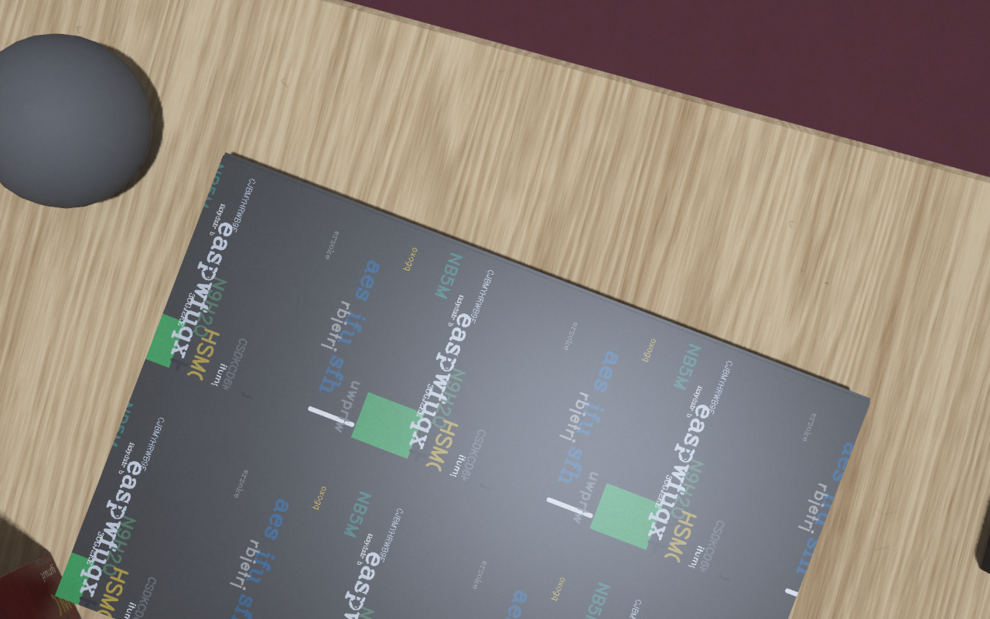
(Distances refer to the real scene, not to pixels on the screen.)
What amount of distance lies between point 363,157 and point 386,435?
0.245ft

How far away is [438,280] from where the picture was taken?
291 mm

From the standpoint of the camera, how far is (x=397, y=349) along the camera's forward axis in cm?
29.1

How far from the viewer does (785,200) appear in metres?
0.31

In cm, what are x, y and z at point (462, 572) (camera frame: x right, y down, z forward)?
(-0.8, 6.7, 29.1)

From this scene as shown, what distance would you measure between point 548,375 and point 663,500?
43 millimetres

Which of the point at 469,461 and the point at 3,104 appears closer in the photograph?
the point at 3,104

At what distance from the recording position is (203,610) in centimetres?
29.1

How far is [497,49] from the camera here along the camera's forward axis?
0.31 metres

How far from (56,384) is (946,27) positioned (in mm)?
1140

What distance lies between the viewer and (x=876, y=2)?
4.012 ft

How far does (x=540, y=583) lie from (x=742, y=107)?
3.302 ft

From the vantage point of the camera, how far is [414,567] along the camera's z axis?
0.29 m

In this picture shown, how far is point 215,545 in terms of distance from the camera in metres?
0.29

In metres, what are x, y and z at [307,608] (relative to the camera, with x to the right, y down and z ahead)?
(-0.048, 0.076, 0.291)

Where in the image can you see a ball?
(69, 121)

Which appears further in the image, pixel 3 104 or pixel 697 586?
pixel 697 586
